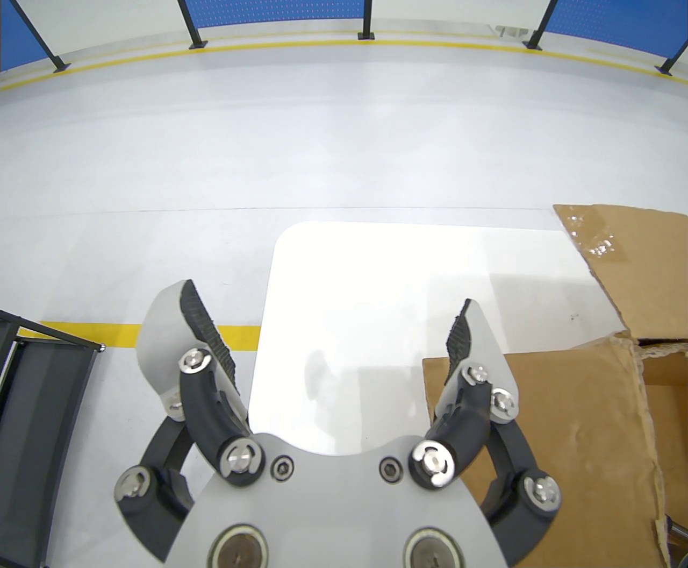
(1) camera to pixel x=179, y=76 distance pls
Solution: 1.83 m
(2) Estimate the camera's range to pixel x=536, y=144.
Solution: 1.44 m
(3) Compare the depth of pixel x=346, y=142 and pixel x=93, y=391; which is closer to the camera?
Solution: Pixel x=93, y=391
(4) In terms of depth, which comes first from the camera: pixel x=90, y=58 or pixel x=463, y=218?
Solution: Pixel x=463, y=218
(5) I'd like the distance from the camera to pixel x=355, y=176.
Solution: 1.34 m
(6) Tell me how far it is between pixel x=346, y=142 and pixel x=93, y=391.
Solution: 1.65 m
